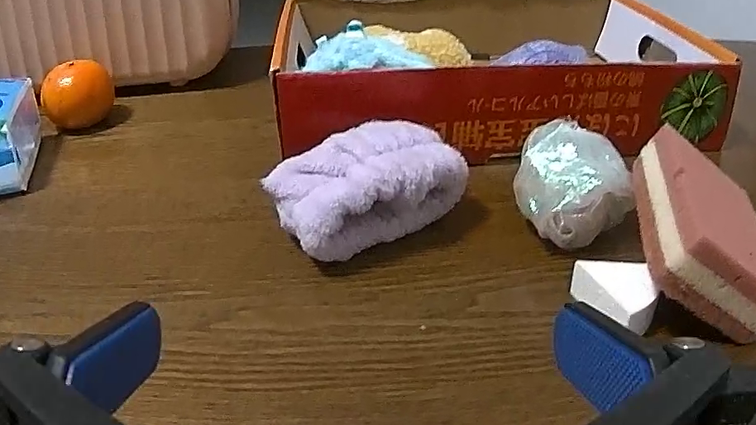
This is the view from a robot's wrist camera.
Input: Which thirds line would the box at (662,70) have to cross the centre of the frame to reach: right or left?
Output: Left.
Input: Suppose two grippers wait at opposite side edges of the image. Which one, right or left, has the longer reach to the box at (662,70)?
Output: Left.
